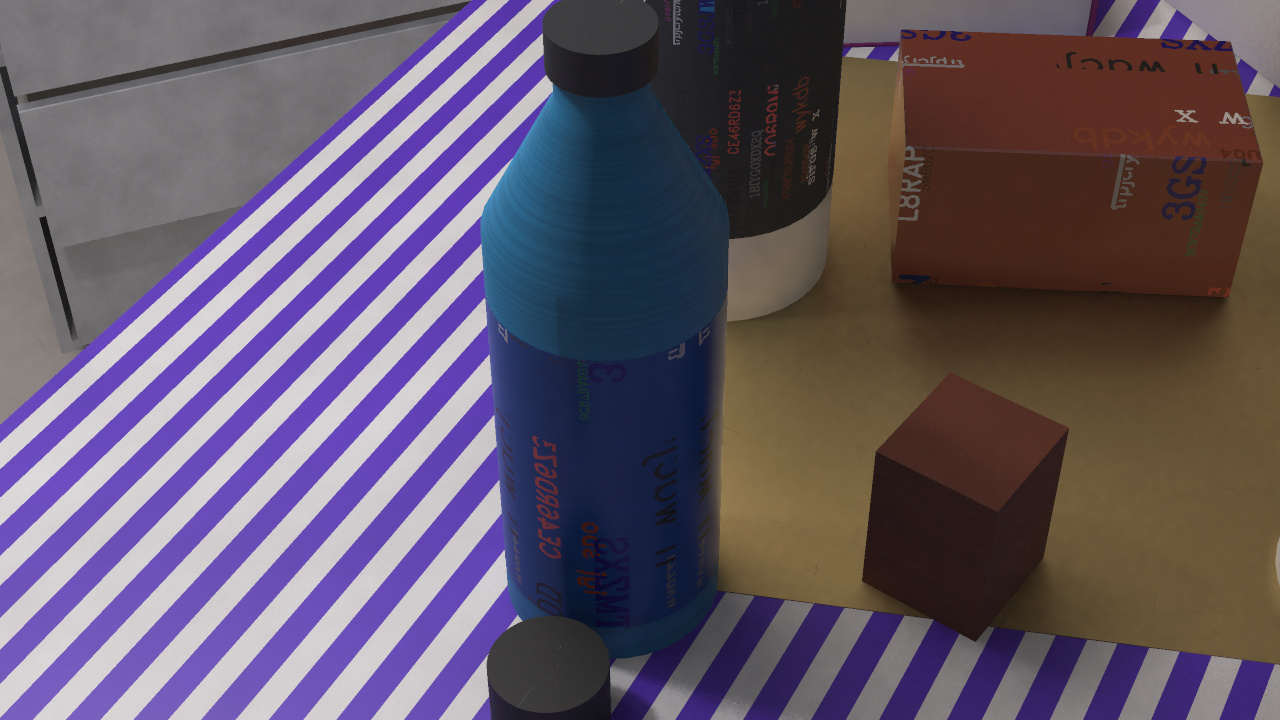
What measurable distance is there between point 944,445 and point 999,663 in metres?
0.074

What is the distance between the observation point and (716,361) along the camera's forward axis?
22.08 inches

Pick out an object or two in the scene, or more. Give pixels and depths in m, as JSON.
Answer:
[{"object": "box", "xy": [1069, 163], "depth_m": 0.711}, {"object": "block", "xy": [962, 504], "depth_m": 0.591}]

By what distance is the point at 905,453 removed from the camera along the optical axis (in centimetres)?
60.2

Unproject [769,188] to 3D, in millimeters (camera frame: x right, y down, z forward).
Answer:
(47, -62, 701)

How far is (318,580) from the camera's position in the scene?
0.645 m

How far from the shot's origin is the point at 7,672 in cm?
61.7

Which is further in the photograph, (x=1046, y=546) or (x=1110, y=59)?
(x=1110, y=59)

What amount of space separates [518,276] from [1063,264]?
292 mm

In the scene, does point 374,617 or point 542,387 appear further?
point 374,617

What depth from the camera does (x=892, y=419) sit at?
700mm

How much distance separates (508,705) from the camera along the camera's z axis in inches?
22.69

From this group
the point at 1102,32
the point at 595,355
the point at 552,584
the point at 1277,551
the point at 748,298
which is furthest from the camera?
the point at 1102,32

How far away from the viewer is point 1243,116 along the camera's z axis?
0.725 m

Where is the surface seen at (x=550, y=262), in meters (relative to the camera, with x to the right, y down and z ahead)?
(-0.024, -0.026, 0.520)

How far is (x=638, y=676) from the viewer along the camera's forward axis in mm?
615

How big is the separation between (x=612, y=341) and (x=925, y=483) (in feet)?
0.406

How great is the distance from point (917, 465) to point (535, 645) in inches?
5.07
